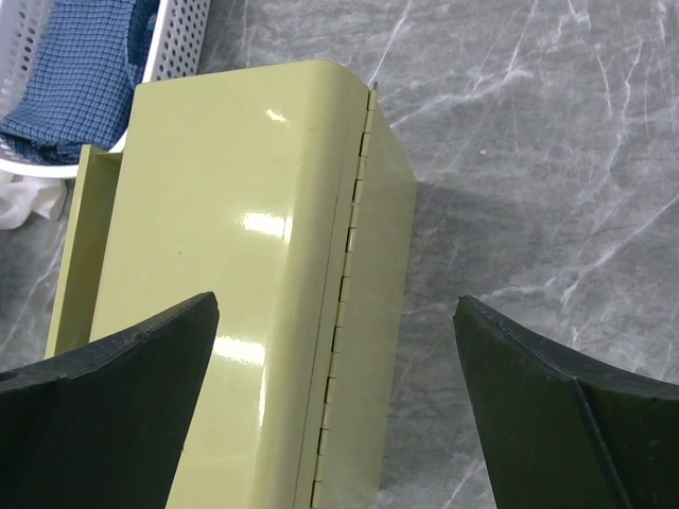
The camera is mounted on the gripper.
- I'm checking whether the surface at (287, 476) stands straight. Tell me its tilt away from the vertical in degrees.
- roughly 30°
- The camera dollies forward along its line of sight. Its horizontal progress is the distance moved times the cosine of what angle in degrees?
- roughly 70°
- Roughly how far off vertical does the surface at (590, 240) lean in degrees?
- roughly 90°
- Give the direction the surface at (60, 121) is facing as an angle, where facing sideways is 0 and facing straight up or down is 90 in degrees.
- roughly 80°
